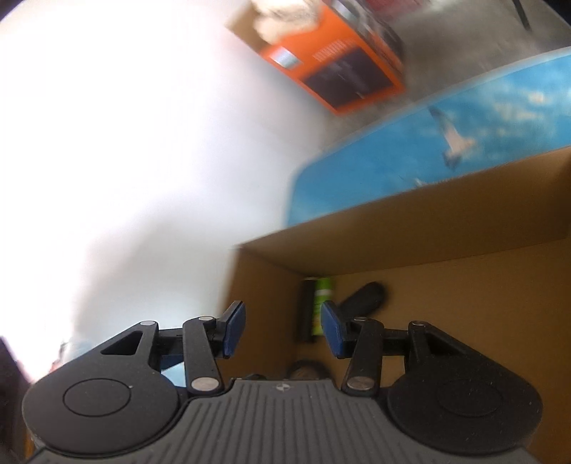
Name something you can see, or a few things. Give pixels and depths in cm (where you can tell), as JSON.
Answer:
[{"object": "blue table", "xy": [428, 150], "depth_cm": 25.2}, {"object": "green tube", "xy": [319, 302]}]

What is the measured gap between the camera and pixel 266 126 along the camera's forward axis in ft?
3.34

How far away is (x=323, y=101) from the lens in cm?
113.5

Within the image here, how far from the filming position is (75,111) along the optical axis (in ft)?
1.83

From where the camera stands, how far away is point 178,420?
0.04 m

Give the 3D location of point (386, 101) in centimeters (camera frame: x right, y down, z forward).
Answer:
(43.9, -61.2, 97.4)

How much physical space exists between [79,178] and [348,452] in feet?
2.74

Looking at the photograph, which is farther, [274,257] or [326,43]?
[326,43]

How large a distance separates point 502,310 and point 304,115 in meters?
1.20

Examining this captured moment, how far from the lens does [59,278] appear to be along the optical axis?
52.9 cm

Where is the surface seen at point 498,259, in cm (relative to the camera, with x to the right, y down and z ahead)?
(16.9, 1.2, 16.2)

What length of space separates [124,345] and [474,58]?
1229 millimetres

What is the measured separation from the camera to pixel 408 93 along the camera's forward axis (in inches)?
34.70

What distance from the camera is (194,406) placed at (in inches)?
1.85

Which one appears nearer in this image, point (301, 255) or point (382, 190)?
point (301, 255)

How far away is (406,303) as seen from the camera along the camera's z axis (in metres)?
0.22

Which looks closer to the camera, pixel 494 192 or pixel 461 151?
pixel 494 192

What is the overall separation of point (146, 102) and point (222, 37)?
0.53 m
